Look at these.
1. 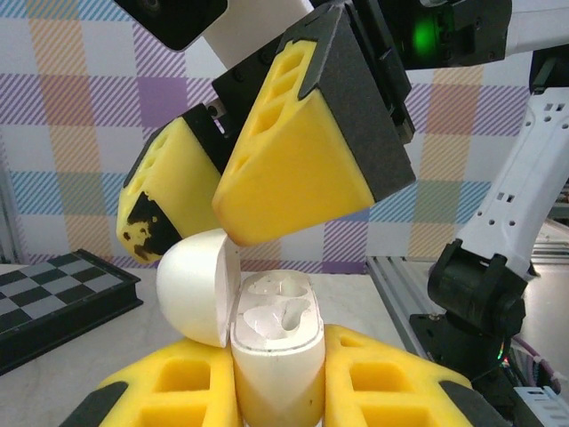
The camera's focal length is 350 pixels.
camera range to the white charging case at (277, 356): 0.064m
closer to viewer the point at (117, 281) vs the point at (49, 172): the point at (117, 281)
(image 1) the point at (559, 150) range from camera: 0.339m
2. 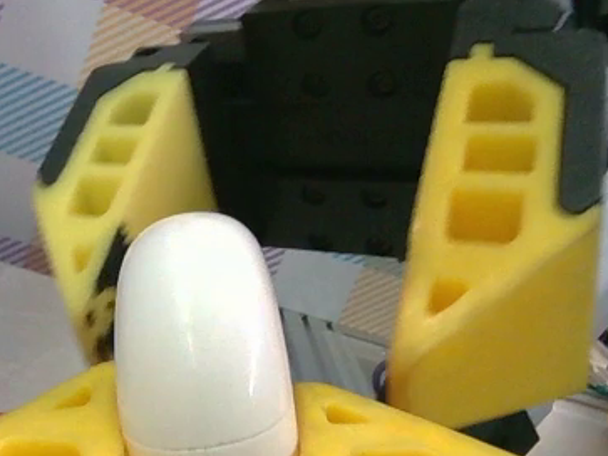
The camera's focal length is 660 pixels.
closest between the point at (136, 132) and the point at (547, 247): the point at (547, 247)
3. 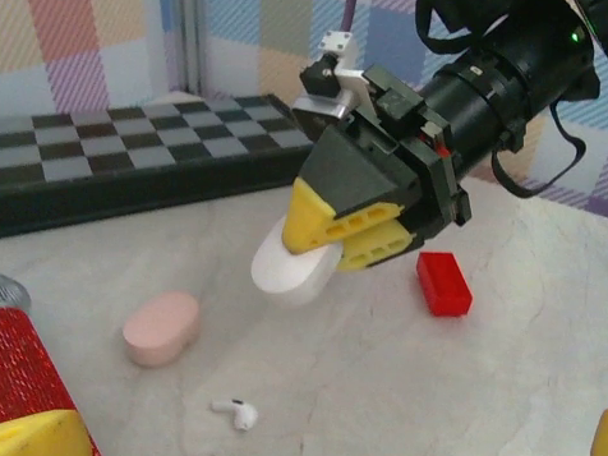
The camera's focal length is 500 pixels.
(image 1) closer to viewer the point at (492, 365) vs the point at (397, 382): the point at (397, 382)
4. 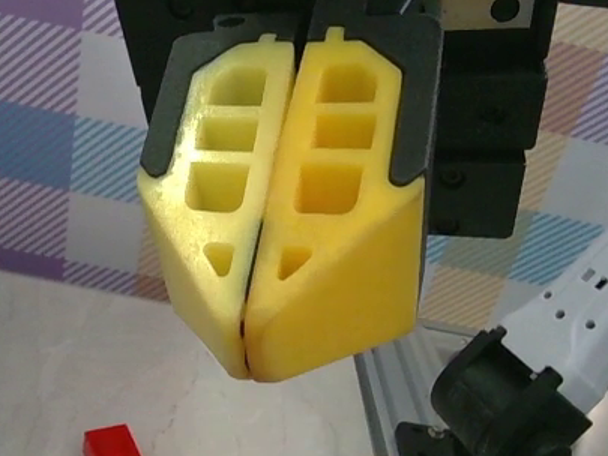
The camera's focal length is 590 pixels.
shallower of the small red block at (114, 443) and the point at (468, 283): the small red block at (114, 443)
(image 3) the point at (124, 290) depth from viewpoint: 0.419m
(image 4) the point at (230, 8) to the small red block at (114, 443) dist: 0.345m
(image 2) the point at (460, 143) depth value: 0.110m
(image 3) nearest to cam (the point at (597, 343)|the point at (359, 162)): the point at (359, 162)
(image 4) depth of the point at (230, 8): 0.139m
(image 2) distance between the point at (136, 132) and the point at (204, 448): 0.080m
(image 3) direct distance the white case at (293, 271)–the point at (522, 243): 0.338m
